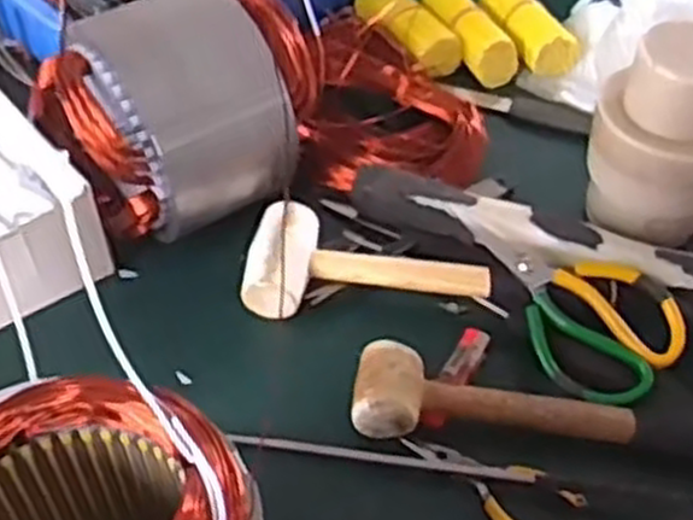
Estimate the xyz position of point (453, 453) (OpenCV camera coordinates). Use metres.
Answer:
(0.070, 0.125, 0.586)

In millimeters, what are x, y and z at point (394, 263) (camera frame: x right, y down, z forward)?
(36, 4, 674)

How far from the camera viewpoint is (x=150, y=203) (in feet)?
2.189

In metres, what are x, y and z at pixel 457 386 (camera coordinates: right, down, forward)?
(0.074, 0.085, 0.604)

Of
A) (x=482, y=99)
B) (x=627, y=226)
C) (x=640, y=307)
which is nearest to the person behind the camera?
(x=640, y=307)

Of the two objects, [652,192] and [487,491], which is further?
[652,192]

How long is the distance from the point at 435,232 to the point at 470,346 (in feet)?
0.346

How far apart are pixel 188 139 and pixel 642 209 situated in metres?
0.333

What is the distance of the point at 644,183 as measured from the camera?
676 mm

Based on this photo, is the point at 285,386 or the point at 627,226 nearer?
the point at 285,386

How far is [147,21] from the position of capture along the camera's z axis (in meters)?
0.655

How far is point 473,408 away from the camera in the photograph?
600 mm

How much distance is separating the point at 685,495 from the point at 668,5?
1.581 ft

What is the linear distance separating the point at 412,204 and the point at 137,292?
0.708 ft

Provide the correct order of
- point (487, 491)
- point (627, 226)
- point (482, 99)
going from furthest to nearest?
1. point (482, 99)
2. point (627, 226)
3. point (487, 491)

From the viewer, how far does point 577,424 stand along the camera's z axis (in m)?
0.591

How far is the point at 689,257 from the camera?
65.5 centimetres

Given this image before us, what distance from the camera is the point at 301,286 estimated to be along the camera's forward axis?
2.168ft

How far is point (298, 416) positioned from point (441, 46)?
1.330ft

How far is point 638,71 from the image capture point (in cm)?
66.4

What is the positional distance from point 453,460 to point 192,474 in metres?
0.247

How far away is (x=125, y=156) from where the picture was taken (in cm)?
63.6
